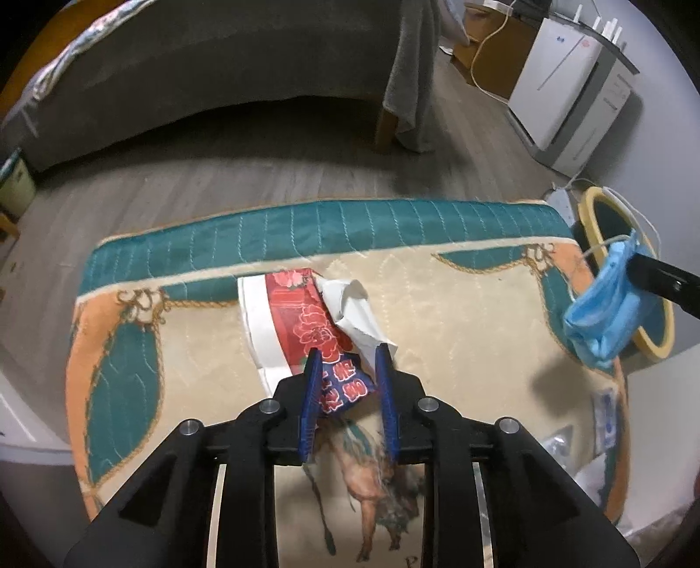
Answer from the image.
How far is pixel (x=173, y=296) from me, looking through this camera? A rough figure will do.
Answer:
Somewhere near 16 centimeters.
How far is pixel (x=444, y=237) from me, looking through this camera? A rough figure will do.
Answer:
Somewhere near 19 centimeters.
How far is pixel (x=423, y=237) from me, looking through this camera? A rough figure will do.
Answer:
Somewhere near 19 centimeters.
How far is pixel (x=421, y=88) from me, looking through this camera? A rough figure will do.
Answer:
Somewhere near 43 centimeters.
